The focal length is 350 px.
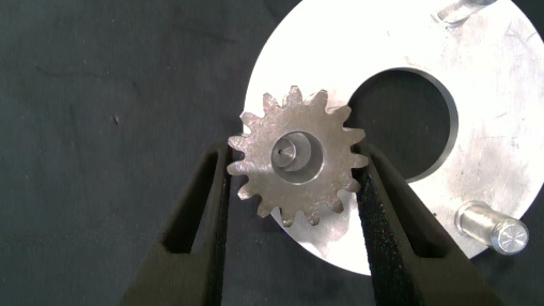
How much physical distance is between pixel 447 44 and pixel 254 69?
3.21 inches

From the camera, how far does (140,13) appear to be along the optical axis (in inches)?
5.98

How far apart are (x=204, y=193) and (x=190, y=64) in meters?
0.080

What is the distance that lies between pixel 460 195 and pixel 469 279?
9.5 cm

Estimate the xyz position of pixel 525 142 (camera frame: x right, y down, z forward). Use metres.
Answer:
(0.111, -0.004, 0.154)

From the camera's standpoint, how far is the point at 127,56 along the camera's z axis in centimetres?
15.4

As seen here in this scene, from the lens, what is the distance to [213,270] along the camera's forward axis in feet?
0.240

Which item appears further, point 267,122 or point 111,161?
point 111,161

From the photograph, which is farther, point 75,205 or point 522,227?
point 75,205

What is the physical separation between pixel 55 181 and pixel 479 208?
0.192 metres

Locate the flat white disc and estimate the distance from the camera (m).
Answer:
[498,108], 0.153 m

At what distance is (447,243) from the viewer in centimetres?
7.9

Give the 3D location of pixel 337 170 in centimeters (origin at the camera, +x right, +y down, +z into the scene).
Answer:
(2.0, 0.5, 10.6)

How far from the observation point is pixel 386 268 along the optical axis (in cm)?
8.8

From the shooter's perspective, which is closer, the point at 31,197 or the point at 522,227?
the point at 522,227

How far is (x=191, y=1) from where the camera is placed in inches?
5.98

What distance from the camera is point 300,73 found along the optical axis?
5.83 inches

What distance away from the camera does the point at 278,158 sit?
11.9 centimetres
